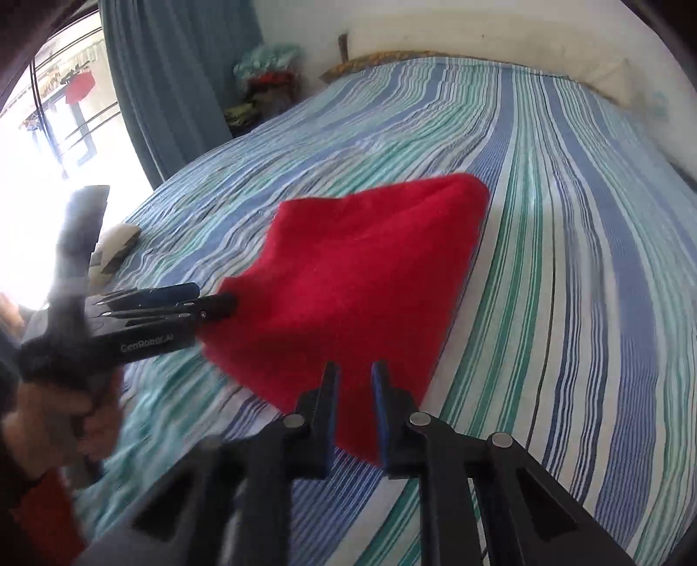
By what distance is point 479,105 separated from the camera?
68.3 centimetres

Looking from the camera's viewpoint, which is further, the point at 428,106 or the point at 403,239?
the point at 428,106

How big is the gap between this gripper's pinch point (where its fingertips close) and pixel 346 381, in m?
0.012

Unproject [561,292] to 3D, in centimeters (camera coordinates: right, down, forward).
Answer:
(17.6, -0.5, 17.2)

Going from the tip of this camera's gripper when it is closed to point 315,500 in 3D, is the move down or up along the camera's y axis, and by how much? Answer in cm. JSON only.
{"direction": "down", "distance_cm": 8.2}

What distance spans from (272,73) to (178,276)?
1848 mm

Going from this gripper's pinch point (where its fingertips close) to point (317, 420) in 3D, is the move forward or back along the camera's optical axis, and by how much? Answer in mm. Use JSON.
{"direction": "back", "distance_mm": 52}

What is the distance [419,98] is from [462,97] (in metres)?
0.177

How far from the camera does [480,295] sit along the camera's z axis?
7.60 inches

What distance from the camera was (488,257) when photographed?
21.4cm

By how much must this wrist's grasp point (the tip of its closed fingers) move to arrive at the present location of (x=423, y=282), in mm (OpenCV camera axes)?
(47, -47, 39)

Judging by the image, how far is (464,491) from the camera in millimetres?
46

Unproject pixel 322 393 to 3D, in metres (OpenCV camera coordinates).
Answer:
(-0.010, 0.033, 0.090)

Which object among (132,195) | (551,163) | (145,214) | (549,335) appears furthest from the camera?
(132,195)

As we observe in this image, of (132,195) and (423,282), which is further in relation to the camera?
(132,195)

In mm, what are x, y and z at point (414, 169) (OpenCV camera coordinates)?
(98, -196, 364)

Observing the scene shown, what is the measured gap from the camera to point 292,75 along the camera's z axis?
1.398m

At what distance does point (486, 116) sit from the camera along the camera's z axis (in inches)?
23.28

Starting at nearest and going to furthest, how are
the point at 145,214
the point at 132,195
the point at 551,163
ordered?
the point at 551,163, the point at 145,214, the point at 132,195

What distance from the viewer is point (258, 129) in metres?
0.914

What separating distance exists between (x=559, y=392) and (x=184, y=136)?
1876mm

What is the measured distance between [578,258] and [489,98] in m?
0.919

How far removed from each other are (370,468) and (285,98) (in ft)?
7.078

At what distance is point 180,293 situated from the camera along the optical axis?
20.7 cm

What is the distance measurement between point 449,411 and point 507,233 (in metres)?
0.183

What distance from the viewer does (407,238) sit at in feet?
0.632

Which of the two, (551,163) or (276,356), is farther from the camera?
(551,163)
